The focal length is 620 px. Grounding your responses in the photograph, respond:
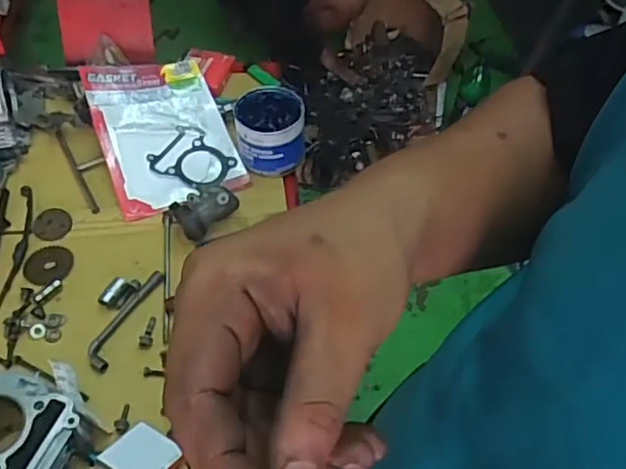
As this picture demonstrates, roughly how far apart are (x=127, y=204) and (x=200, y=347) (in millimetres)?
719

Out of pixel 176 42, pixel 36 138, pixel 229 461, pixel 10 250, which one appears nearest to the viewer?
pixel 229 461

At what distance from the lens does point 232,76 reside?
1.07m

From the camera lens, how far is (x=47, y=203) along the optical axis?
876 millimetres

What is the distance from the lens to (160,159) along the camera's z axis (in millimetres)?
924

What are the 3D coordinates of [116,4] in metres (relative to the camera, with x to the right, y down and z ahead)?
(-0.344, -0.402, 1.077)

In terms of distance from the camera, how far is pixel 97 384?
28.29 inches

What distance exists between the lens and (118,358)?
73.5 cm

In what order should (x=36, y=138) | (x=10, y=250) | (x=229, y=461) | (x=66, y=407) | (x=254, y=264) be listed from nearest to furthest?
(x=229, y=461), (x=254, y=264), (x=66, y=407), (x=10, y=250), (x=36, y=138)

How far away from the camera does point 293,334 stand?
217 millimetres

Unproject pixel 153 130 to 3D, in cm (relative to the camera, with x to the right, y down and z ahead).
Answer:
(-24.4, -15.9, 94.5)

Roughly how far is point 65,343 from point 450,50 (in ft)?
5.84

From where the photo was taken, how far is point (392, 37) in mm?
2367

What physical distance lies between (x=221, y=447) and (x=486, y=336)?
0.15m

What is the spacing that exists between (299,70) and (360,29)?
322 mm

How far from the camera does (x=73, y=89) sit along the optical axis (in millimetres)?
1025

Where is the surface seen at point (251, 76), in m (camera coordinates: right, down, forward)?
(-0.107, -0.275, 1.077)

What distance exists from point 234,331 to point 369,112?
1.79 m

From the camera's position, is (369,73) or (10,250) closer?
(10,250)

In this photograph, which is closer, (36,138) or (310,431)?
(310,431)

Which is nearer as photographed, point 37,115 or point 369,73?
point 37,115

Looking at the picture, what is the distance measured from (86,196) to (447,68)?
1634 mm

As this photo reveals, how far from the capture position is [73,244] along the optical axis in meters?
0.84
